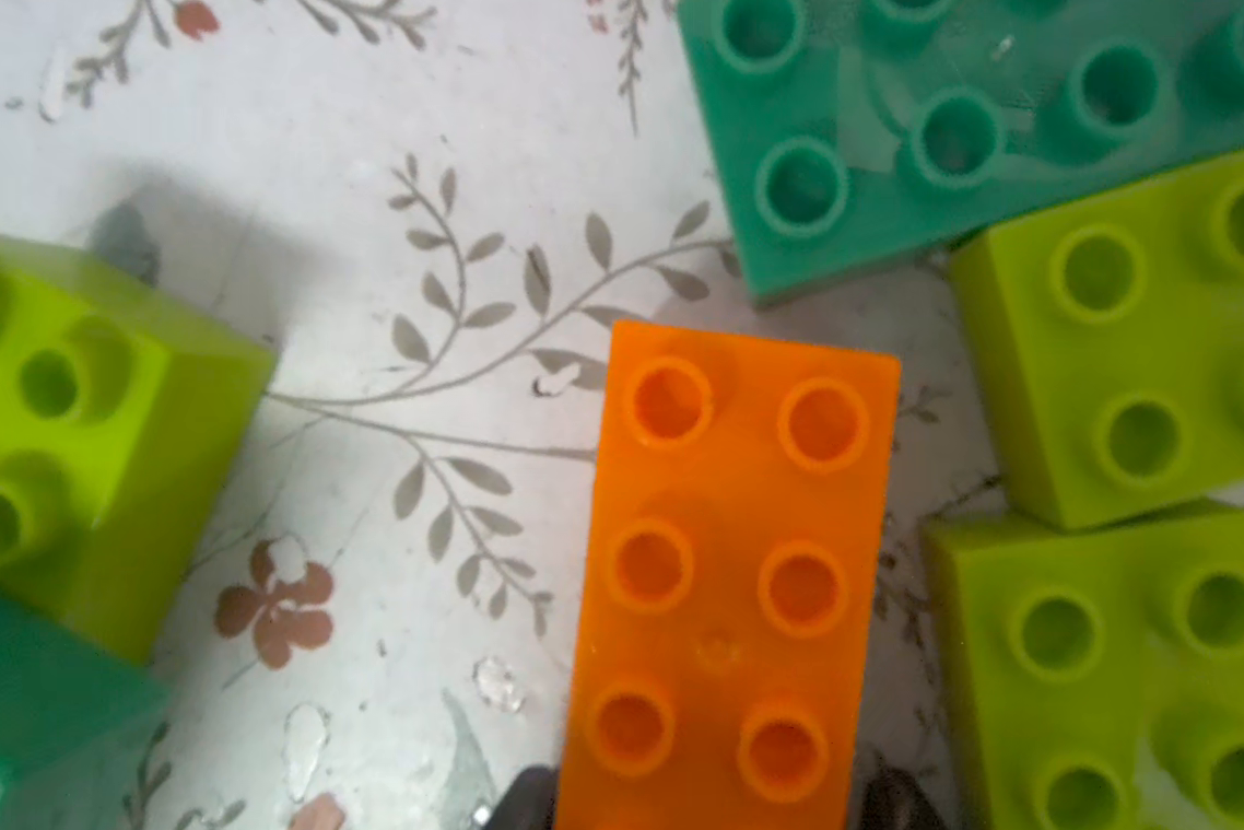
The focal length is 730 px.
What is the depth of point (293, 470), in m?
0.103
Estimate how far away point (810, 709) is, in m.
0.085
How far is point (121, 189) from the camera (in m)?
0.104
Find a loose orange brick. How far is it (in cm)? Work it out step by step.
Position in the image: (729, 632)
Endpoints: (578, 631), (864, 665)
Span in the image = sqrt((864 - 578)**2 + (665 - 631)**2) = 288 px
Physical span ~ 3.4 cm
Depth = focal length * physical span / span in the image = 730 * 3.4 / 288 = 8.6 cm
